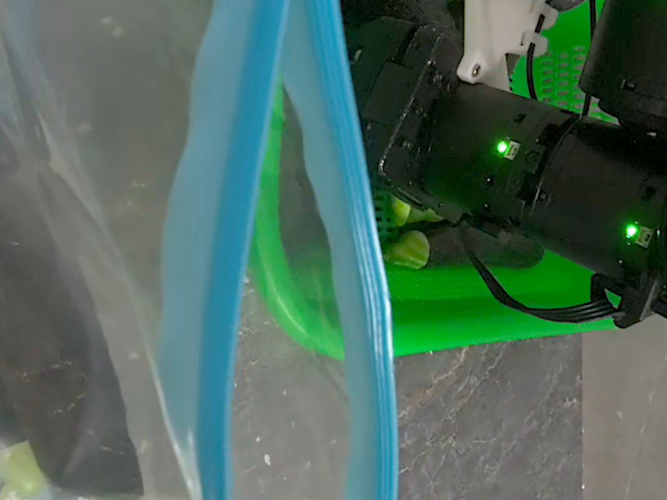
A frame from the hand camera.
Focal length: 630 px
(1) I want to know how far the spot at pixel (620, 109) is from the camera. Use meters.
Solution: The z-distance from the camera to the spot at pixel (620, 109) is 0.255m.
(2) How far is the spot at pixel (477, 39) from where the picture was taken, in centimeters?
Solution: The range from the camera to the spot at pixel (477, 39) is 33.3cm.
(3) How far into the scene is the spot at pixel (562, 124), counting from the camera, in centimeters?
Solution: The distance from the camera to the spot at pixel (562, 124) is 27.2cm.
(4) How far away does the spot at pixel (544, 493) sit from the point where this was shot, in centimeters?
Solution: The camera is separated from the spot at pixel (544, 493) by 59.6cm.
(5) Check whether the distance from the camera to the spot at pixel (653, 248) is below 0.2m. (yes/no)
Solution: no
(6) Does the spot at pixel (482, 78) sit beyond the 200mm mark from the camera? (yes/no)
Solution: yes
